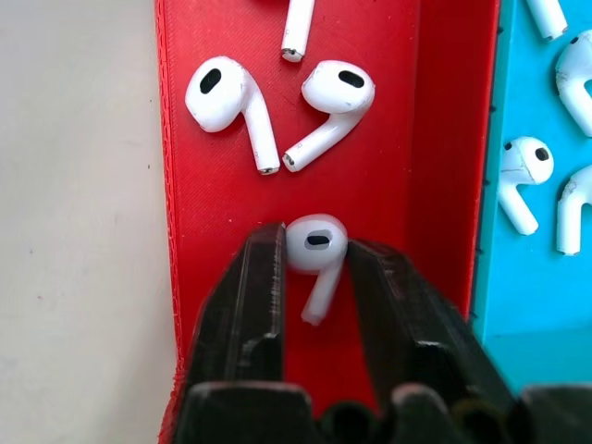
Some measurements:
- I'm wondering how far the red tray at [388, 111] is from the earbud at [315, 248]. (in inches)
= 2.0
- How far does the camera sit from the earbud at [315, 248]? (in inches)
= 3.8
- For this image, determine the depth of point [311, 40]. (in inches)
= 4.2
